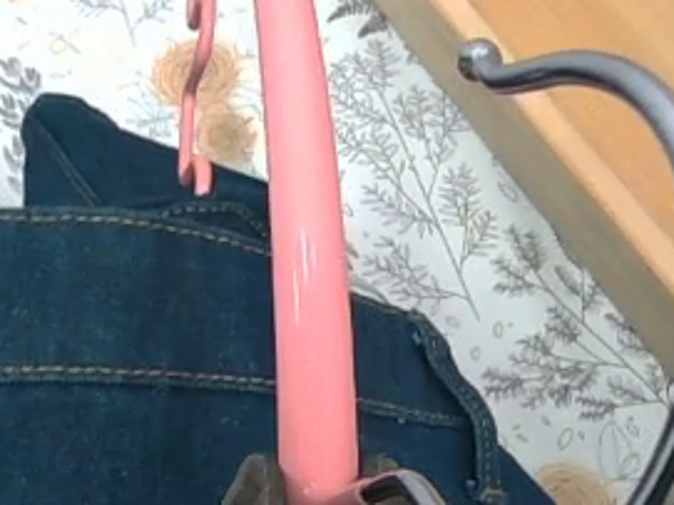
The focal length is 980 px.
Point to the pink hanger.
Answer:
(287, 200)

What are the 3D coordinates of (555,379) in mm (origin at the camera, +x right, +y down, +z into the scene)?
(95, 55, 423)

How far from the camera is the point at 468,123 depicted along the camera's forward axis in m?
0.479

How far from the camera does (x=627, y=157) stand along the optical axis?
0.461 meters

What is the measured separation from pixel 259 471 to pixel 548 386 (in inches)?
12.02

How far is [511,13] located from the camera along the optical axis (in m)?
0.501

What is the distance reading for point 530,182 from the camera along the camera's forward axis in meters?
0.450

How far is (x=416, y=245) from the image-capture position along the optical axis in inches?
17.95

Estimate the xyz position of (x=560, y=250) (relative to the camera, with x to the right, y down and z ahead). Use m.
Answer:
(0.102, -0.001, 0.449)

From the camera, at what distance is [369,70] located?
1.641 ft

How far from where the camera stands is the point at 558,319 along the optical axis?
0.434 m

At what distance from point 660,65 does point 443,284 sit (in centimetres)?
15.4

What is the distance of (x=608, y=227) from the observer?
1.325ft

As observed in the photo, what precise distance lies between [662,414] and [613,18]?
7.92 inches
